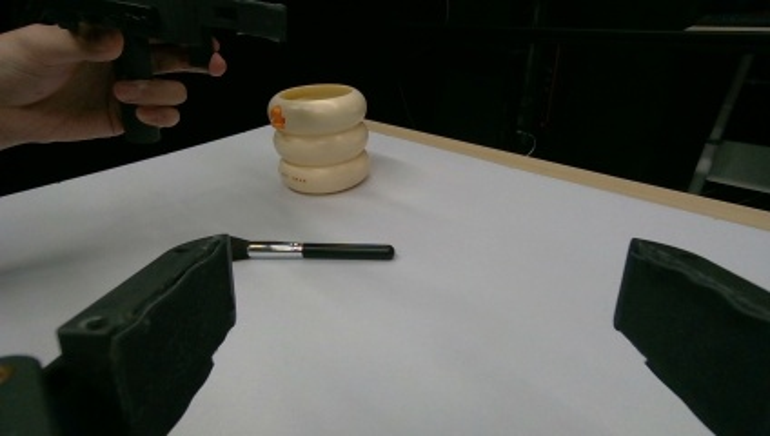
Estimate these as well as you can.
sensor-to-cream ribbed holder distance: 37.9cm
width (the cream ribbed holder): 9.8cm
